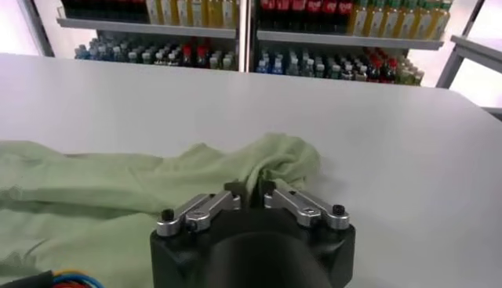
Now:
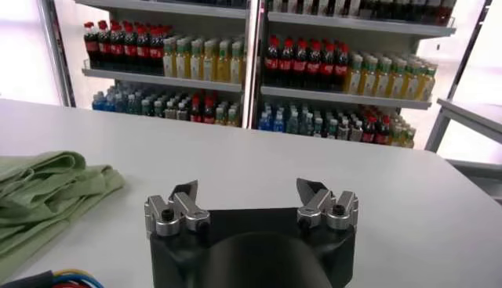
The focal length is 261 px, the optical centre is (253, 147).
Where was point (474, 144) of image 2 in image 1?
[482, 87]
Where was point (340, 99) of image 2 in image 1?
[344, 41]
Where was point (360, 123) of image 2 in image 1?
[364, 68]
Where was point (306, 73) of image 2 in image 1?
[306, 13]
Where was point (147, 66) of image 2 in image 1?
[130, 12]
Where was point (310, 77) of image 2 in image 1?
[311, 18]
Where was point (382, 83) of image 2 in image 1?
[390, 21]
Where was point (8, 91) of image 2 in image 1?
out of view
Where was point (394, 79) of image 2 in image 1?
[405, 16]
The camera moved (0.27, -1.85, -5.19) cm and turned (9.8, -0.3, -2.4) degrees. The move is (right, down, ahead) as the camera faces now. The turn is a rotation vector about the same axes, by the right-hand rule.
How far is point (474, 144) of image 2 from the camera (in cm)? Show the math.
Same point in image 1: (482, 87)
Lens distortion: small
Without the rotation = (482, 87) rotated by (-9.8, 0.3, 2.4) degrees = (481, 142)
Parallax in x = 481 − 474 = 7 px, too small to triangulate
Depth ≈ 202.1 cm
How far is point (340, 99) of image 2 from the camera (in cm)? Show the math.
Same point in image 1: (344, 41)
Lens distortion: small
Without the rotation = (344, 41) rotated by (-9.8, 0.3, 2.4) degrees = (344, 94)
Parallax in y = 94 − 99 = -5 px, too small to triangulate
Depth ≈ 133.7 cm
